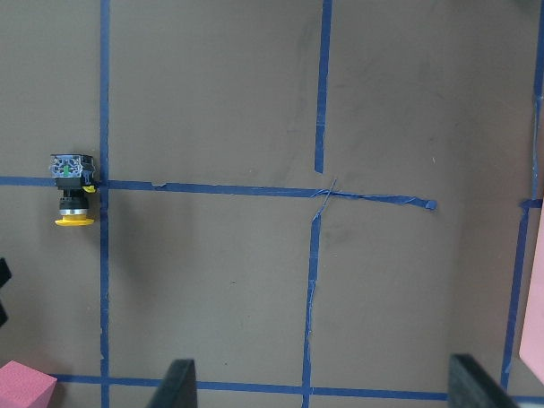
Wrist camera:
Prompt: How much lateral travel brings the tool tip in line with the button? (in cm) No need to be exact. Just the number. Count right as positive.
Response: -25

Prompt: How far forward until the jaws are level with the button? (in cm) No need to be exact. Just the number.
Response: 29

